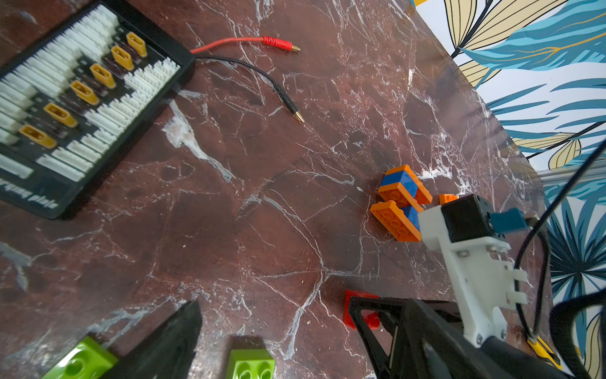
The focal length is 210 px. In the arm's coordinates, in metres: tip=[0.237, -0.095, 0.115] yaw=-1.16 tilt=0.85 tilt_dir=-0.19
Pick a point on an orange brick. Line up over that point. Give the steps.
Orange brick: at (388, 213)
Where the gripper would land: (237, 274)
Error right in the picture ~ 0.174 m
Error up in the picture ~ 0.053 m
Picture right, in the arm's axes = (cos(yaw), sin(yaw)) = (cos(-1.16), sin(-1.16)) = (0.399, -0.917)
Picture up, in the arm's axes = (-sin(yaw), cos(yaw)) = (0.917, 0.399)
Move = error right * picture right + error up * picture up = 0.174 * (0.399, -0.917) + 0.053 * (0.917, 0.399) = (0.118, -0.138) m
New position = tip + move = (0.237, -0.095) + (0.118, -0.138) = (0.355, -0.233) m
Length of the move = sqrt(0.118**2 + (-0.138)**2) = 0.182 m
Lined up to begin with (within 0.02 m)? 0.182 >= 0.02, so no
